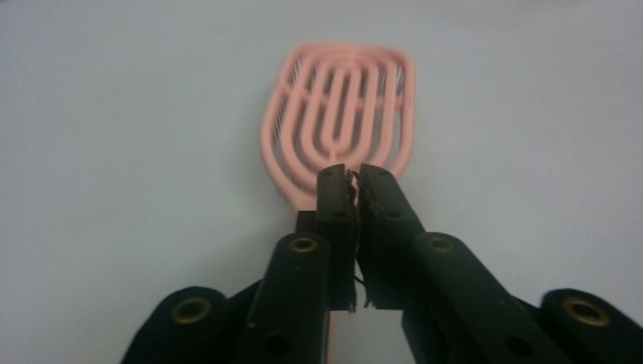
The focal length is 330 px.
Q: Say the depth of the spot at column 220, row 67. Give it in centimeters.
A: Roughly 23.6 cm
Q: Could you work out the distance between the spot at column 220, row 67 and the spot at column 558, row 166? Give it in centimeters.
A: Roughly 22.6 cm
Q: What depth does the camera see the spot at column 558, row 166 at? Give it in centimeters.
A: Roughly 18.7 cm
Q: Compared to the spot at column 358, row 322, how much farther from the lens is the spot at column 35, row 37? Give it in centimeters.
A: Roughly 11.3 cm
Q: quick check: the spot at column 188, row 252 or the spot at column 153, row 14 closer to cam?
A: The spot at column 188, row 252
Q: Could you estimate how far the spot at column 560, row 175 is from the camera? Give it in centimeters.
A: Roughly 18.4 cm
